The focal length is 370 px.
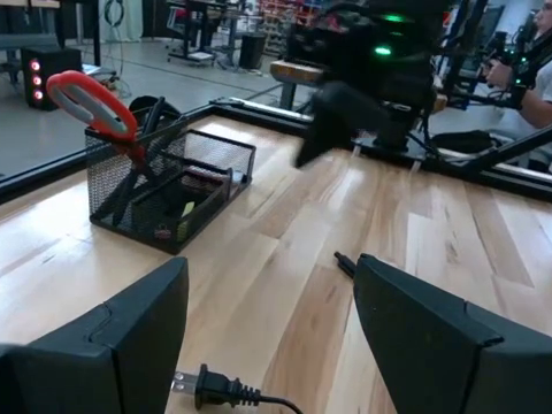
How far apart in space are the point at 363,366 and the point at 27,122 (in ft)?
10.158

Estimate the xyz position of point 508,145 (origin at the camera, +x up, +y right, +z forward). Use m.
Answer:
(0.102, 0.383, 0.649)

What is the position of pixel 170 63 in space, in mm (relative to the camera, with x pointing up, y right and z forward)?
(1650, -1217, 4204)

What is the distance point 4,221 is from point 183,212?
6.79 inches

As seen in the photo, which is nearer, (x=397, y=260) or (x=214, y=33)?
(x=397, y=260)

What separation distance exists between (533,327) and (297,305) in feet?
0.706

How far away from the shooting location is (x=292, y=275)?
1.149 feet

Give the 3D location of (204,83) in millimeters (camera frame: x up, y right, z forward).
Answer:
(1272, -745, 3792)

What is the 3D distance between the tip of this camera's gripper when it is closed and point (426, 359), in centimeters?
4.6

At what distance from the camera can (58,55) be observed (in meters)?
2.760

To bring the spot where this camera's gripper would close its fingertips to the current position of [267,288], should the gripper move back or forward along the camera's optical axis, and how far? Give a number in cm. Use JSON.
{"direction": "forward", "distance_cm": 21.7}

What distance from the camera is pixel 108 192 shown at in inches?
13.99

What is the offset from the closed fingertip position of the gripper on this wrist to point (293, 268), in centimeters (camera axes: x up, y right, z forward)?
(-3.9, 1.6, 25.0)

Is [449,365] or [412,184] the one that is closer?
[449,365]

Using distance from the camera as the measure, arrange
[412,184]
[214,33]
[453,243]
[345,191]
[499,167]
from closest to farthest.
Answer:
[453,243]
[345,191]
[412,184]
[499,167]
[214,33]

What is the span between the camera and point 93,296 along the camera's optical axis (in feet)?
0.910

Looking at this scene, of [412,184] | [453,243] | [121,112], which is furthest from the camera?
[412,184]

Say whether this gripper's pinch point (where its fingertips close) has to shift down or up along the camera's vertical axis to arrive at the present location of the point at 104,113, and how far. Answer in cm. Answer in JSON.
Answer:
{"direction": "up", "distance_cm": 9.5}

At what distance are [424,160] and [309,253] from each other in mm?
381

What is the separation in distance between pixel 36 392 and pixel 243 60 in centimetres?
475.2

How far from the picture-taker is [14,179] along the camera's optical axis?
37.8 centimetres

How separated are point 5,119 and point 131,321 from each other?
10.673 feet

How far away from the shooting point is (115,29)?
162.37 inches

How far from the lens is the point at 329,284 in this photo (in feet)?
1.143

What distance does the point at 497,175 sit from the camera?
26.22 inches

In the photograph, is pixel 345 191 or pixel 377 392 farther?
pixel 345 191

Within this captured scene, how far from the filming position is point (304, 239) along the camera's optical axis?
0.407 m
